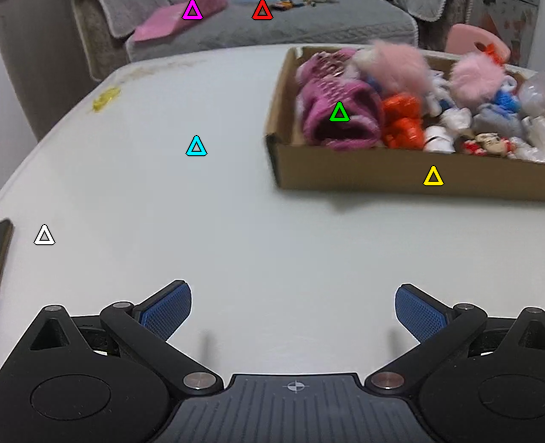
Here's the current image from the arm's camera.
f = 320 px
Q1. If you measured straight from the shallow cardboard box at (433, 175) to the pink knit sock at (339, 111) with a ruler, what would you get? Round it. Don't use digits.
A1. three inches

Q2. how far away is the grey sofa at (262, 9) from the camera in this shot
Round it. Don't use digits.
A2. forty-three inches

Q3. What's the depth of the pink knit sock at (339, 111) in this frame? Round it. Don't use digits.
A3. eight inches

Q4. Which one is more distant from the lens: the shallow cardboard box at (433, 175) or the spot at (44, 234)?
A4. the spot at (44, 234)

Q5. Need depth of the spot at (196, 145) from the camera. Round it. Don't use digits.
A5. thirteen inches

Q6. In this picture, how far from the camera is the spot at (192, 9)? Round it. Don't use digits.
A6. forty inches

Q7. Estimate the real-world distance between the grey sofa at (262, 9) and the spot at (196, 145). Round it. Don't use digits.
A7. forty-three inches

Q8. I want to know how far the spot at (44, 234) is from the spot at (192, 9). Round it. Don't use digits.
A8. forty-four inches

